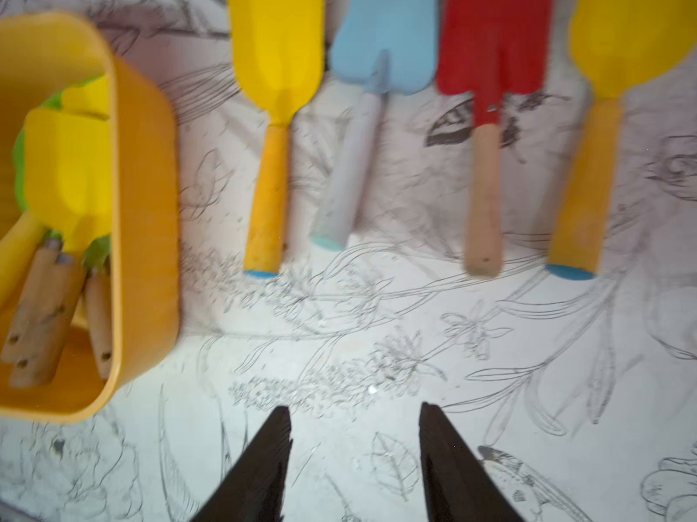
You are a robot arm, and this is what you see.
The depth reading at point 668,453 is 18 centimetres.
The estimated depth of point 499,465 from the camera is 21 centimetres.
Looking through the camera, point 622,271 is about 18 centimetres away.
